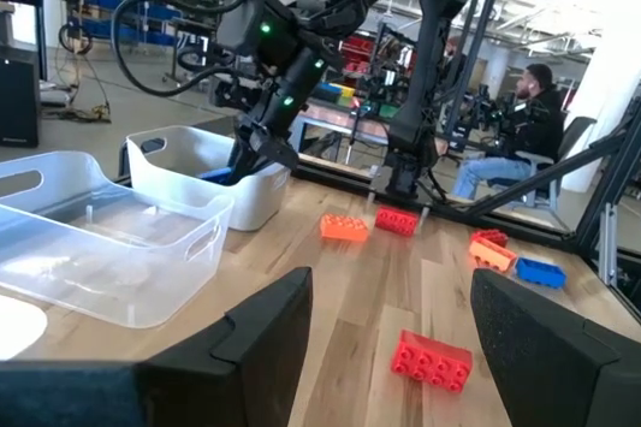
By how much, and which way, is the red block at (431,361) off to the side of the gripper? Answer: Right: 4.5 cm.
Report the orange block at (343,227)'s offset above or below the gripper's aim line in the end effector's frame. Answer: Down: 14.2 cm.
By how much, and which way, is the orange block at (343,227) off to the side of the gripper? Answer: Left: 4.0 cm.
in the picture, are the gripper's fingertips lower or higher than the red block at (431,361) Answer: Higher.
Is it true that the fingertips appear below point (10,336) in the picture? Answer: No.
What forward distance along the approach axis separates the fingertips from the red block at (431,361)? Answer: 16.7 cm.
